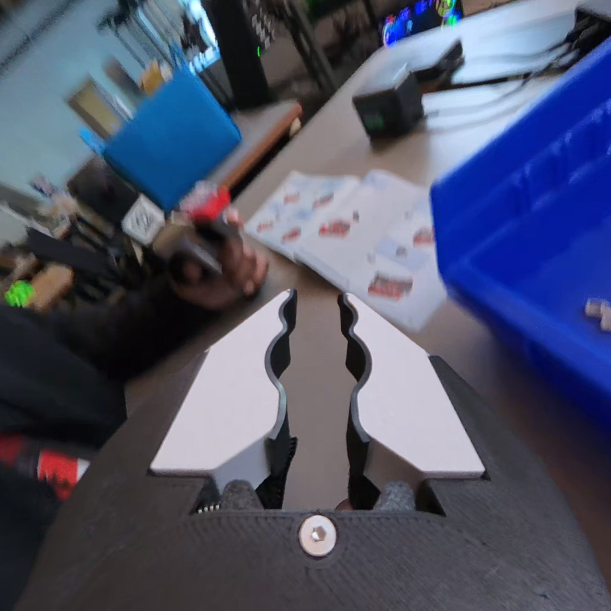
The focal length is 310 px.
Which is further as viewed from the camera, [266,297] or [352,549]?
[266,297]

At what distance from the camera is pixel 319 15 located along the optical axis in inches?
95.18

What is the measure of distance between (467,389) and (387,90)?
401 millimetres

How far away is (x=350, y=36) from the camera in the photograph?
2472 mm

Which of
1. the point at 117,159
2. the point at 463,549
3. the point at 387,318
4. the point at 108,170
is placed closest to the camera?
the point at 463,549

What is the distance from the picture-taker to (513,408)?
0.554 ft

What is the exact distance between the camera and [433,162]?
342 mm

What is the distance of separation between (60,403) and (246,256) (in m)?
0.243

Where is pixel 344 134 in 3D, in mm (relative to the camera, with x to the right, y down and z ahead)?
(65, -272, 515)

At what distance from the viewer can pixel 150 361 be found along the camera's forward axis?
0.436 metres

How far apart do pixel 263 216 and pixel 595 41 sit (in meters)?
0.414

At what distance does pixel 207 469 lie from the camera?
0.205 ft

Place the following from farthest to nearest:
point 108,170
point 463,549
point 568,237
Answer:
point 108,170 → point 568,237 → point 463,549

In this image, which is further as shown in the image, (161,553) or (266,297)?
(266,297)

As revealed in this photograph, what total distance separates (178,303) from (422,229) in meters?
0.299

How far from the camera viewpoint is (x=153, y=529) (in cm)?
5.3

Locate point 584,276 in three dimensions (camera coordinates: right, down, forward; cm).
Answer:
(17.1, -1.7, 18.4)

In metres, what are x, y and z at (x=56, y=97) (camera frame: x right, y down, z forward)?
(-3.667, -3.043, 4.977)

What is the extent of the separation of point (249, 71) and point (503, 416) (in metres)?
1.535

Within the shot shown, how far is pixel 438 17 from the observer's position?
195.1 cm

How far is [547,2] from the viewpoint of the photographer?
0.397 m

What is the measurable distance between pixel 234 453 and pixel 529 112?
190 mm
